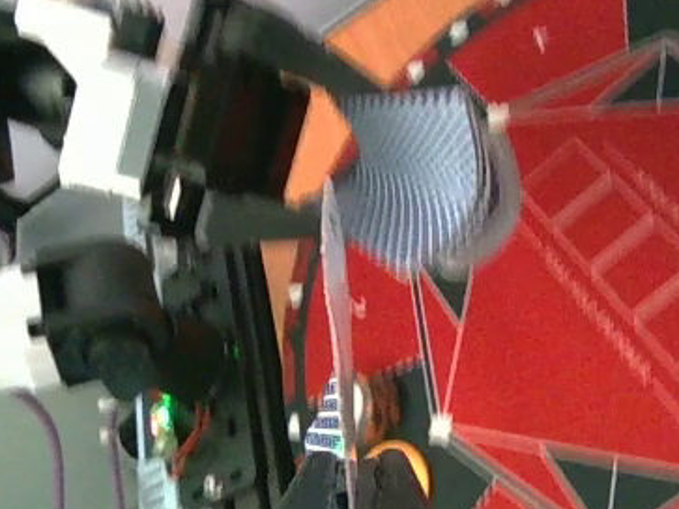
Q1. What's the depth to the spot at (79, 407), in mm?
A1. 620 millimetres.

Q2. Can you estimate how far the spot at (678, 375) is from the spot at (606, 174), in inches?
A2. 4.9 inches.

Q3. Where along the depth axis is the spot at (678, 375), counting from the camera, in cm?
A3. 36.4 centimetres.

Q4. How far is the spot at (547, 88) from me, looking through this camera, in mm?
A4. 470 millimetres.

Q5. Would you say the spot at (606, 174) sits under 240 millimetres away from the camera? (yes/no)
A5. No.

